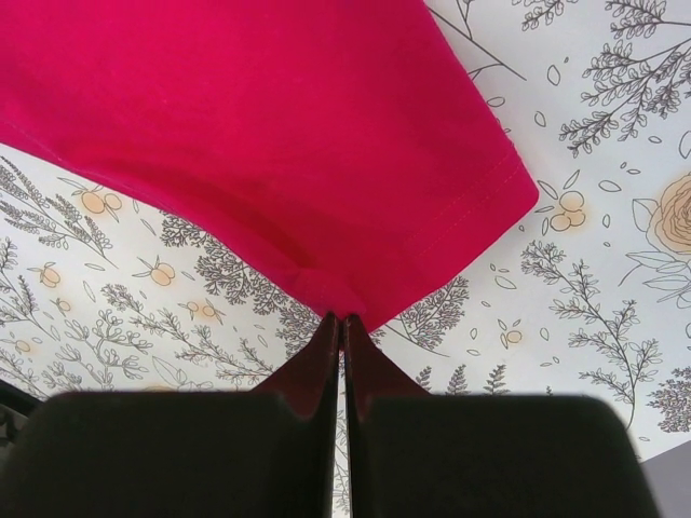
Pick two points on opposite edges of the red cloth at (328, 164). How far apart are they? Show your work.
Actual span ≈ 19.5 cm
Edges: (57, 164), (520, 164)
Apparent span = 520 - 57 = 463 px
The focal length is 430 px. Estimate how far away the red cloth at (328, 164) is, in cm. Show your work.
Distance = focal length · actual span / apparent span = 430 · 19.5 / 463 = 18.1 cm
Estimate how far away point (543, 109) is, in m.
0.16
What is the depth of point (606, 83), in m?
0.15
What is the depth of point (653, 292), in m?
0.19
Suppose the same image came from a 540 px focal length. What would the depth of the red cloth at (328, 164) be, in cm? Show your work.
Distance = focal length · actual span / apparent span = 540 · 19.5 / 463 = 22.7 cm
